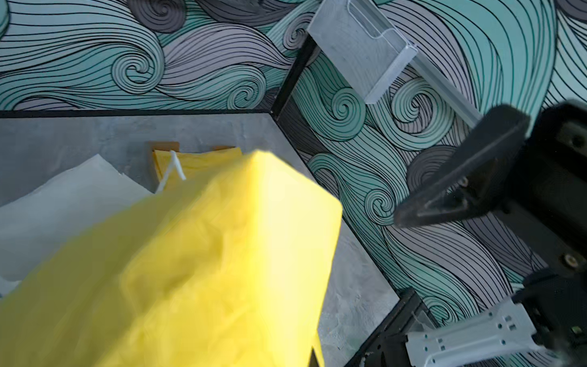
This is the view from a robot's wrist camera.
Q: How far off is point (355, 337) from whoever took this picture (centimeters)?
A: 58.7 cm.
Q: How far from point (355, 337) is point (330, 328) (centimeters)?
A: 6.6 cm.
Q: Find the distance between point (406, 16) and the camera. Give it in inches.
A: 27.4 in.
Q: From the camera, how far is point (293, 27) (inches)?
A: 32.0 in.
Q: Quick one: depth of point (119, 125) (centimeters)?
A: 63.3 cm.
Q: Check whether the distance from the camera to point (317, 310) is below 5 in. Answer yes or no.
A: Yes.
